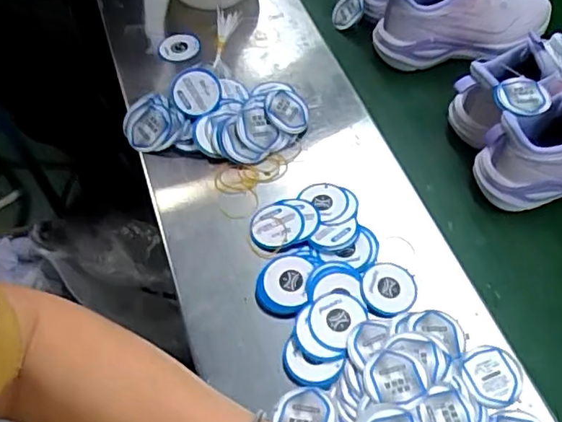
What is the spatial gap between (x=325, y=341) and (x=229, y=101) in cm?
25.8

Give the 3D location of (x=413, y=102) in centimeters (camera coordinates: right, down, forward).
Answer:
(14.9, -12.3, 63.6)

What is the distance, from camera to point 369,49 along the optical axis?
676 millimetres

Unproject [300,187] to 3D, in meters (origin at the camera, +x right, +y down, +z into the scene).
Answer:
(0.019, -0.022, 0.544)

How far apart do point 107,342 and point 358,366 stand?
0.181m

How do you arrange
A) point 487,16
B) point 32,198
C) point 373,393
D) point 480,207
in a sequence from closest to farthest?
point 373,393 < point 480,207 < point 487,16 < point 32,198

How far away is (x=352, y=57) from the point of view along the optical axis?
68.8 centimetres

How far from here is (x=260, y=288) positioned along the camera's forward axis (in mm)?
477

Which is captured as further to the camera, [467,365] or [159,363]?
[467,365]

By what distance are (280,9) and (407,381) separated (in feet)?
1.440

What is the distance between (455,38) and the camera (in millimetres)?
629

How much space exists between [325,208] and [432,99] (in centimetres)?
20.2

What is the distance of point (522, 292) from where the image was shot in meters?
0.507

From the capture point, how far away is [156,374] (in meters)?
0.376

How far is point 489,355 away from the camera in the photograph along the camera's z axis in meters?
0.443

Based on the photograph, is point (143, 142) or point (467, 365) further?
point (143, 142)

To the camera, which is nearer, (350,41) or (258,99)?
(258,99)

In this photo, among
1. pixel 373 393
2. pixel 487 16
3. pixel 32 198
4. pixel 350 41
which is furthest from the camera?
pixel 32 198

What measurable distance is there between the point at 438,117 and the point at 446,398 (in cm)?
30.8

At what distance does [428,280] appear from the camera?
487 mm

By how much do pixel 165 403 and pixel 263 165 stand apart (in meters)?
0.258

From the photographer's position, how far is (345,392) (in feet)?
1.397

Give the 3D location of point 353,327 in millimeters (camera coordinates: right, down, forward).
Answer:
(58, 92, 455)
